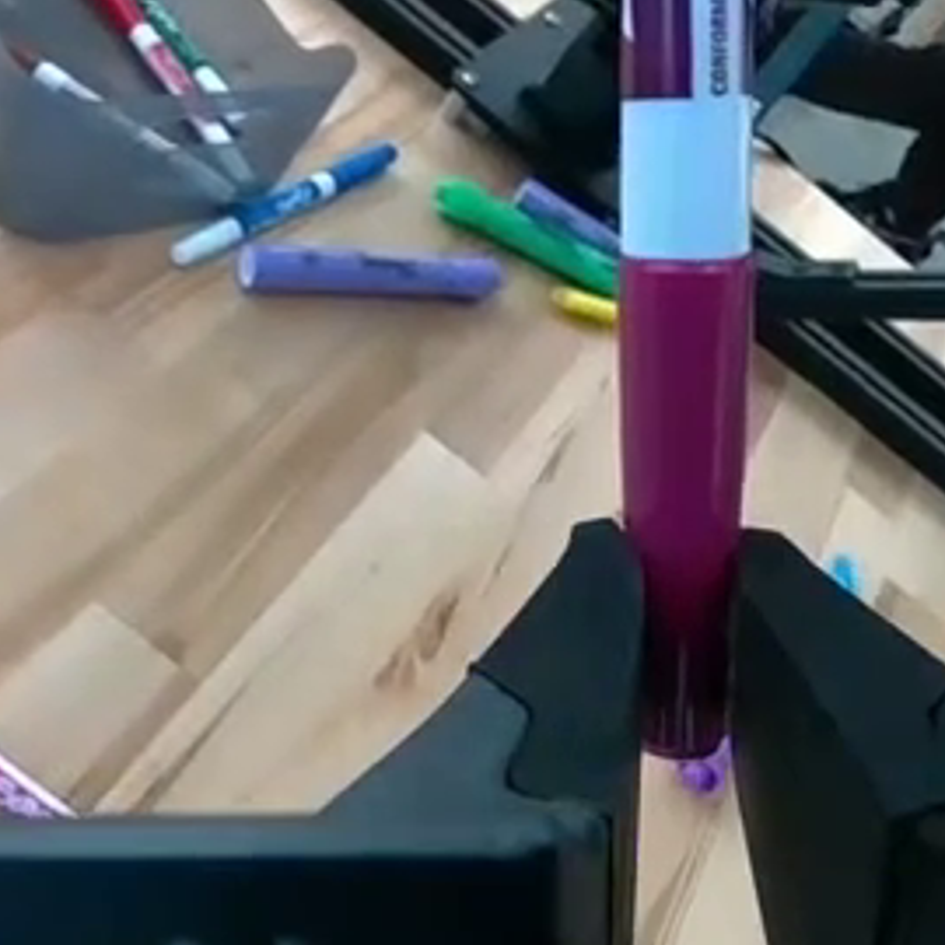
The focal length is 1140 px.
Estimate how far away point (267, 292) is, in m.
0.470
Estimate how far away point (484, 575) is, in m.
0.443
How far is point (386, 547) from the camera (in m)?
0.427
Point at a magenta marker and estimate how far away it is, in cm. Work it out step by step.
Pixel: (673, 281)
Endpoints: (621, 257), (750, 257)
Size in the image = 750 - 621 = 129 px
Actual size: about 1.1 cm
Distance from the camera = focal length * actual size / size in the image = 1140 * 1.1 / 129 = 9.7 cm
